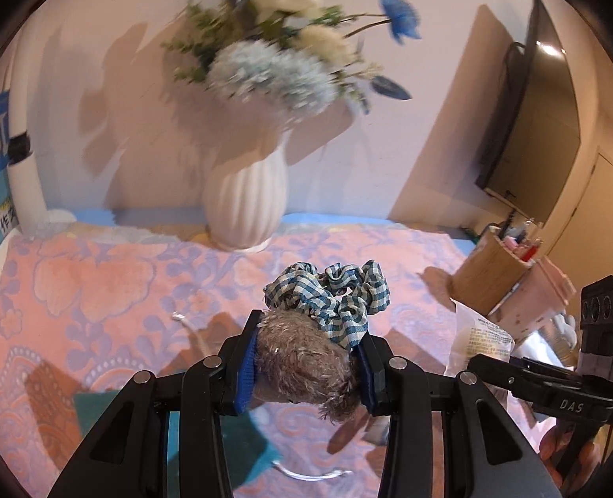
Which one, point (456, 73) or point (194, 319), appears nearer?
point (194, 319)

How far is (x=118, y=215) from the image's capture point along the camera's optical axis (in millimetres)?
257

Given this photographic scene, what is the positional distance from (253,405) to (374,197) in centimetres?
38.5

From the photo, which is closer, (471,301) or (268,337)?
(268,337)

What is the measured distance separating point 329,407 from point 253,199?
0.616 feet

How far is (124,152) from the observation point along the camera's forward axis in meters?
0.22

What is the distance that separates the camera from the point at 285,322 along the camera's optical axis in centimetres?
9.6

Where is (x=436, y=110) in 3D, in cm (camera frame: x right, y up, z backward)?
(22.9, 24.5, -33.1)

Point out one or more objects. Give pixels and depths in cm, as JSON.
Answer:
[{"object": "blue-and-white checked scrunchie", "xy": [338, 294], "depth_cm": 11.0}, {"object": "fuzzy brown scrunchie", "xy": [302, 369], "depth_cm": 7.7}]

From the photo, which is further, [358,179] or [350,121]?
[358,179]

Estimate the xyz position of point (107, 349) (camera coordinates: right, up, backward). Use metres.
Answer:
(-0.152, -0.076, -0.126)

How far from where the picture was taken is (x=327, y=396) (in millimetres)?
74

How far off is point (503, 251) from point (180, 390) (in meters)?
0.35

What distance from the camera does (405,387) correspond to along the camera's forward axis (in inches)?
2.41

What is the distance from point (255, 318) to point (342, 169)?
0.31 metres

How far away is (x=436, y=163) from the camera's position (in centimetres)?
41.7

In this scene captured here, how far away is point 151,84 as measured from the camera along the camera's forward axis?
0.18 m

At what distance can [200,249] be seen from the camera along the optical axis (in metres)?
0.24
